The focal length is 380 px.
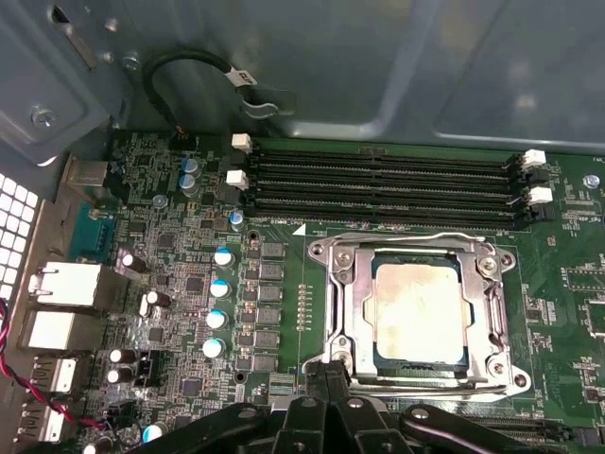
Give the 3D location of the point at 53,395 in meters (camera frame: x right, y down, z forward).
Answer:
(-0.100, 0.067, 0.150)

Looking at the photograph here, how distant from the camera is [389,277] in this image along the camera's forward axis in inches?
6.85

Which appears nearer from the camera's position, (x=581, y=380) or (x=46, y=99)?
(x=46, y=99)

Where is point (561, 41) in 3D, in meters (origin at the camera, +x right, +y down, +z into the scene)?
(0.097, -0.070, 0.137)

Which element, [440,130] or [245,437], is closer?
[245,437]

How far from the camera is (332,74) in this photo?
0.536 ft

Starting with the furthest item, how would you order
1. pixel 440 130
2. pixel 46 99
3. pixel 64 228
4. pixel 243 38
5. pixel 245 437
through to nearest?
pixel 440 130 → pixel 64 228 → pixel 243 38 → pixel 46 99 → pixel 245 437

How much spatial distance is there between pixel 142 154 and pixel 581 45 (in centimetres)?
20.1

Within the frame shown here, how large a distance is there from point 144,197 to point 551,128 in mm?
210

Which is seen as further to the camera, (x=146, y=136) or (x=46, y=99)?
(x=146, y=136)

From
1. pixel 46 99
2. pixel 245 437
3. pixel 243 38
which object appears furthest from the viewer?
pixel 243 38

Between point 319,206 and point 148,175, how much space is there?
91 millimetres

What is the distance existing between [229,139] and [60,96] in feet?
0.289

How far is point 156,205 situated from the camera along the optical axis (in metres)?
0.190

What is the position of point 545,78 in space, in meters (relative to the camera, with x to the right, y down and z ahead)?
(0.103, -0.064, 0.156)

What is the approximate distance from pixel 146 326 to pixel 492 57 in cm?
18.7

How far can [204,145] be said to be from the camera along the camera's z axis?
0.666 ft

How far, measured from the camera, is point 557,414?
0.164 m

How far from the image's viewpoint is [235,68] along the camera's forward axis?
0.162 meters

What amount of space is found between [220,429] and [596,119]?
212mm

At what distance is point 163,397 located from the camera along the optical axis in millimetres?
164

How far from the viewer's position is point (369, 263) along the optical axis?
177 mm

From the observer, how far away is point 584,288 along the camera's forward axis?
0.597 ft
